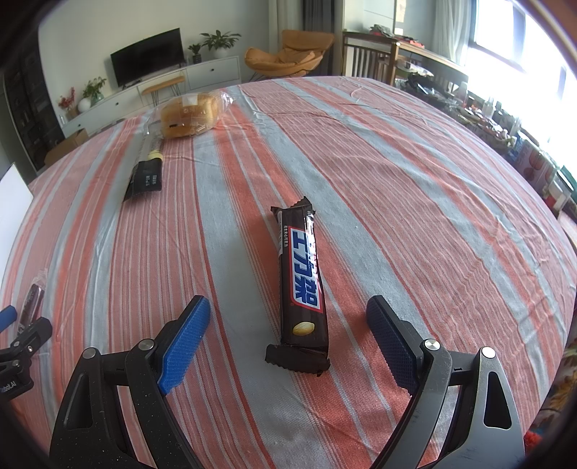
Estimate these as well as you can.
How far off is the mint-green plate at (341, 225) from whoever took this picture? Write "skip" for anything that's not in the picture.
skip
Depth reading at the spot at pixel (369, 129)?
approximately 23.9 cm
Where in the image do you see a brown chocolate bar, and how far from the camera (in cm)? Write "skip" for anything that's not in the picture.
(302, 284), 10.2 cm
